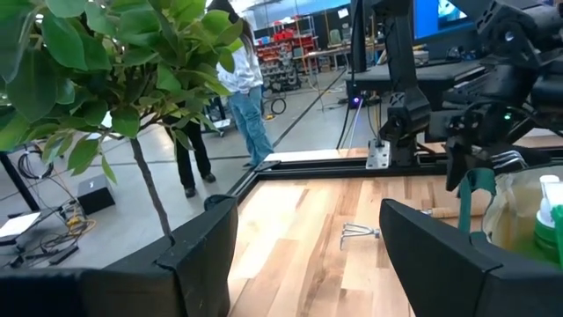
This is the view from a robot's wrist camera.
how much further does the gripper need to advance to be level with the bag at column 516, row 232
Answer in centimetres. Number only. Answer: 13.9
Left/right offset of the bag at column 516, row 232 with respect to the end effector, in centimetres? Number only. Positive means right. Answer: 21.6
